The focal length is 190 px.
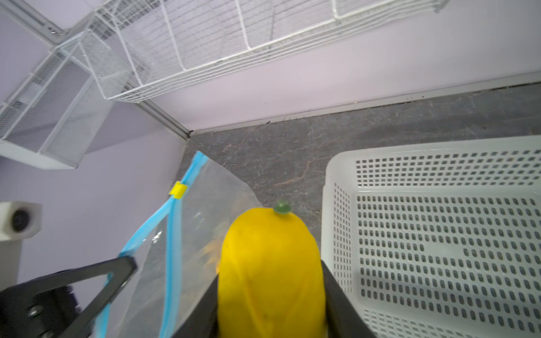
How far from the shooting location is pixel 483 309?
10.77 inches

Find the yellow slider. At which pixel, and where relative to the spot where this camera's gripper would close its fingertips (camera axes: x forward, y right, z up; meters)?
(178, 189), offset (0.090, -0.092, 0.025)

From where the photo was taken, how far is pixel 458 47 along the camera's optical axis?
1.199ft

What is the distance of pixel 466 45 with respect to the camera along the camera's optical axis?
14.16 inches

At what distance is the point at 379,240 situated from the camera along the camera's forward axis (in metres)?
0.36

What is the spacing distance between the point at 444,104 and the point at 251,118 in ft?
1.68

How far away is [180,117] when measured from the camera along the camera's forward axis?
2.372 ft

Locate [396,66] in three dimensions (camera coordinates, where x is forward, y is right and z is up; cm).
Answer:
(41.7, 27.0, 19.8)

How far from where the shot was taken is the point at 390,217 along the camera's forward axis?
0.37 meters

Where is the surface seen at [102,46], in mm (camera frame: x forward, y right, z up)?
(430, -391, 247)

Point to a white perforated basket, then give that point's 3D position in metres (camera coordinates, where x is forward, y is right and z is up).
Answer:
(410, 149), at (0.312, 0.224, 0.019)

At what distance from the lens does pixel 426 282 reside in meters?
0.31

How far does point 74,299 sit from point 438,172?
0.51 m

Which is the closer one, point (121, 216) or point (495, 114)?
point (495, 114)

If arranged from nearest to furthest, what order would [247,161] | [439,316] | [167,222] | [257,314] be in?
[257,314] → [167,222] → [439,316] → [247,161]

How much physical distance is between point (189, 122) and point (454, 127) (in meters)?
0.79

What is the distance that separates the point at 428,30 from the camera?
351mm

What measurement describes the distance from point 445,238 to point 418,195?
7.6 cm

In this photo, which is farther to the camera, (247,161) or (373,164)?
(247,161)
